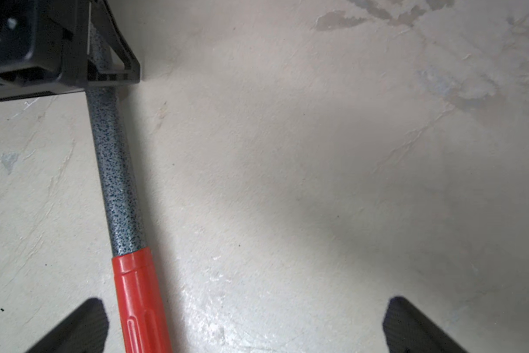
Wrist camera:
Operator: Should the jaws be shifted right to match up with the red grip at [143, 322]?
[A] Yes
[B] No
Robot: [B]
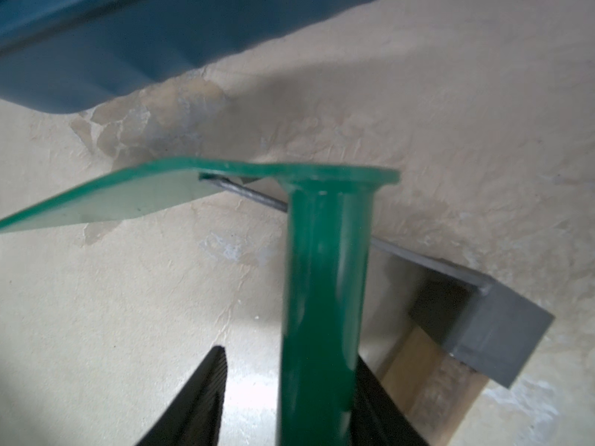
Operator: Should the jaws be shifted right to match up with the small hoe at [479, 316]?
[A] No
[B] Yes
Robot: [B]
